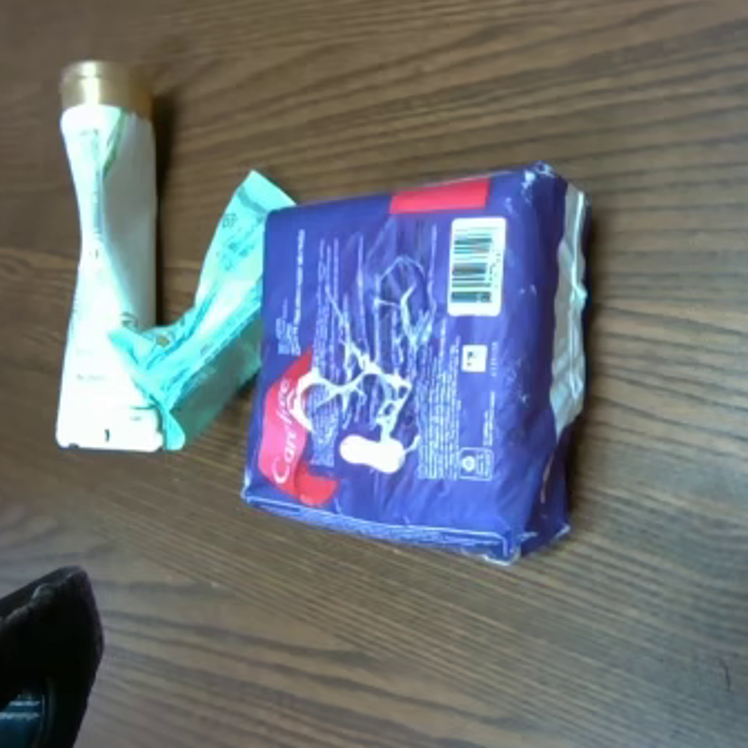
### Would a sideways shift to the camera's right take the gripper away from or toward the white tube?
away from

### Which would a tape measure from the camera show a bigger reading for, the white tube or the purple pack?
the white tube

### If the white tube's image x-coordinate (increasing rightward) were mistakenly reported using the purple pack's, would the value be too large or too small?
too large

### Taking the top-left corner as the origin, which would have the minimum y pixel coordinate, the white tube or the purple pack?
the white tube

